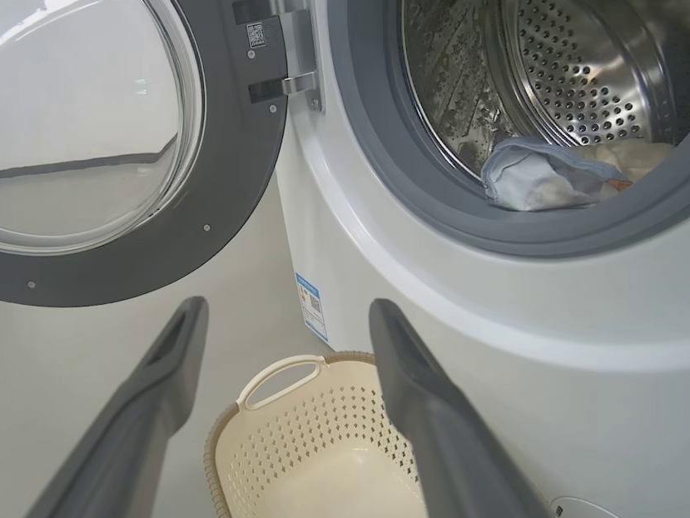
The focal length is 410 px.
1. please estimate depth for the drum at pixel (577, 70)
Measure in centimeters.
64 cm.
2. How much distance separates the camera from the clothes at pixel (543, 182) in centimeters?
38 cm.
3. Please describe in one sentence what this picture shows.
The picture shows a two-fingered gripper in front of a white front-loading washing machine with its door open and some fabric items in its drum, with an empty cream-coloured basket on the floor below.
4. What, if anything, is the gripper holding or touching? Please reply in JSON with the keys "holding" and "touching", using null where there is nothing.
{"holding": null, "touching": null}
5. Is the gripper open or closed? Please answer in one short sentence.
The gripper is open.
